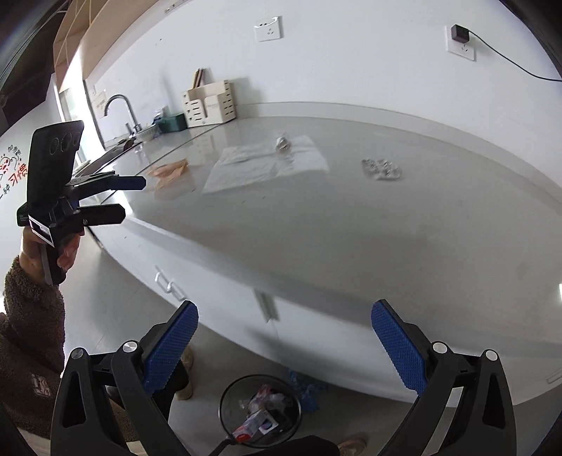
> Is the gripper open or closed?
It's wide open.
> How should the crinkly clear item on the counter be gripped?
Gently, with a light pinch.
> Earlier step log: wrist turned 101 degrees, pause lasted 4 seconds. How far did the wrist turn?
The wrist turned 101 degrees.
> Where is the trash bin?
The round bin is on the floor, under the edge of the counter.
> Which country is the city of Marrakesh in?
Marrakesh is in Morocco.
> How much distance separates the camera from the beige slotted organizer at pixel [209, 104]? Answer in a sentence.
The image puts the beige slotted organizer at pixel [209, 104] at a depth of 0.623 metres.
